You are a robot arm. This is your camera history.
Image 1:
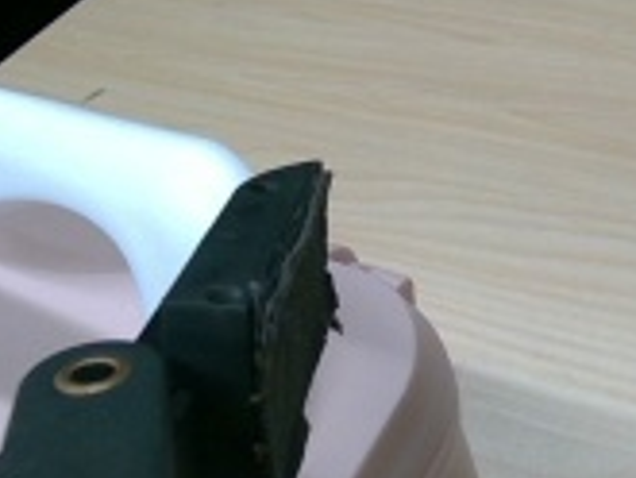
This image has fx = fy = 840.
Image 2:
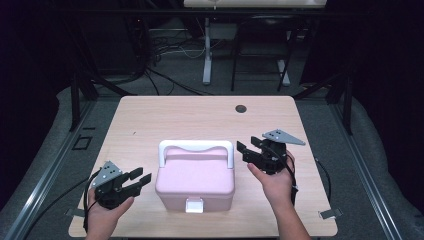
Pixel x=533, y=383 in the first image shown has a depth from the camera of 31.0 centimetres.
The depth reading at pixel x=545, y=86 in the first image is 42.3 centimetres.
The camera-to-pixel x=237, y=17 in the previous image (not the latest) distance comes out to 56.3 centimetres.
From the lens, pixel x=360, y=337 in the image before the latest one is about 16.4 centimetres away.
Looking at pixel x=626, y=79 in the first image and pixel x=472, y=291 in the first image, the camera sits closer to pixel x=472, y=291 in the first image.
